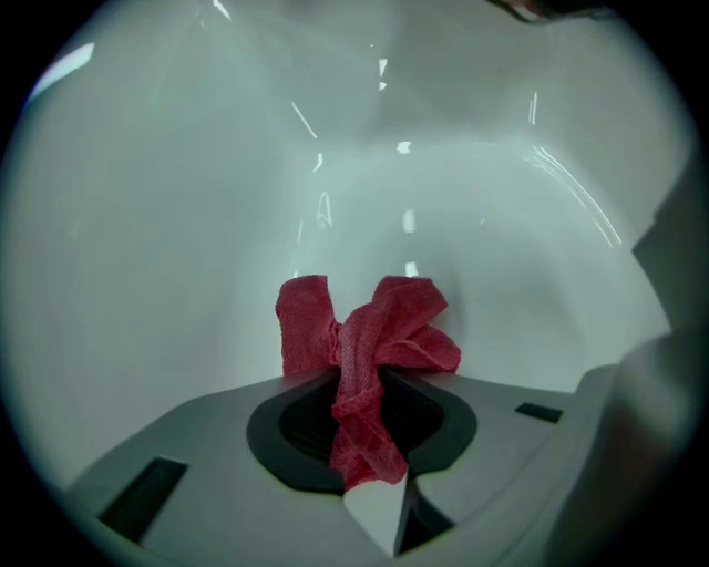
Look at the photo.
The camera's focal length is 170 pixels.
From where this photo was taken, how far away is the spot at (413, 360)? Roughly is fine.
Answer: 9 centimetres.
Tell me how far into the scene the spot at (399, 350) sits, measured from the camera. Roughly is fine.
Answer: 9 centimetres.
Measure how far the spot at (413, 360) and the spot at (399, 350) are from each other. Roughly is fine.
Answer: 1 centimetre.
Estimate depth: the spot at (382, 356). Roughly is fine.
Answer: 9 centimetres.
